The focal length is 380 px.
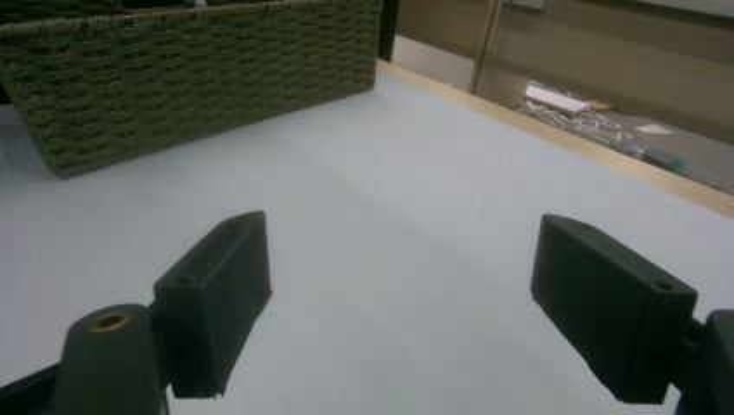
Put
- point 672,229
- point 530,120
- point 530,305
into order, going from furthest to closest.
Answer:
point 530,120
point 672,229
point 530,305

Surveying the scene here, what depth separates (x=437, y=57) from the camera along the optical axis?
7.414 feet

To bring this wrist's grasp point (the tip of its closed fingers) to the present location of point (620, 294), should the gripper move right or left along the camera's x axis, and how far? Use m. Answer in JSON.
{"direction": "right", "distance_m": 0.041}

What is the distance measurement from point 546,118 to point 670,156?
611 mm

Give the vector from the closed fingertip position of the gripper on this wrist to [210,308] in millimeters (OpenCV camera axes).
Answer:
(-37, 12, -44)

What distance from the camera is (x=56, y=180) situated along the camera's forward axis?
0.316 m

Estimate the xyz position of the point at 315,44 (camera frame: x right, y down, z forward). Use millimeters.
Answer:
(-57, -185, 425)

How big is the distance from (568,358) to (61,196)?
0.386 metres

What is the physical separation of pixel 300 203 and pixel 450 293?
0.143 metres

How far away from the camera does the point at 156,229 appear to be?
279 millimetres

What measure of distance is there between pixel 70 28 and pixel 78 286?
0.622ft

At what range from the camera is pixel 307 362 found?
0.206 metres

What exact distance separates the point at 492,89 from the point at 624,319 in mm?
2005

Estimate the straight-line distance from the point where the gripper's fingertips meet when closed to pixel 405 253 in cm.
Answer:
17.0

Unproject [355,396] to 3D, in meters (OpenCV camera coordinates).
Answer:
(-0.005, 0.098, 0.193)

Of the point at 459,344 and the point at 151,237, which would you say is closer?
the point at 459,344

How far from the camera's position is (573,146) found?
1.543 ft

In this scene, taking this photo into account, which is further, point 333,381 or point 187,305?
point 333,381

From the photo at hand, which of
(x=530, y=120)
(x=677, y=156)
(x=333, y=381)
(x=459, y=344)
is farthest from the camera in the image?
(x=677, y=156)

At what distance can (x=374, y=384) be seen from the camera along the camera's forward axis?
19.9 centimetres

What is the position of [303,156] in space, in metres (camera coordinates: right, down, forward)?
(-0.062, -0.050, 0.373)

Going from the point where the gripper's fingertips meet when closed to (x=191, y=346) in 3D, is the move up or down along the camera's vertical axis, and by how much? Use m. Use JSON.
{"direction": "down", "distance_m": 0.019}

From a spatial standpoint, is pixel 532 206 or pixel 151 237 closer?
pixel 151 237

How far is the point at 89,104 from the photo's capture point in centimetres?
30.5

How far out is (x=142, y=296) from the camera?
231 mm

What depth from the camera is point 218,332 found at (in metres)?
0.071

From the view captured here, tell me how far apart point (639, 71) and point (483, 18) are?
0.658 metres
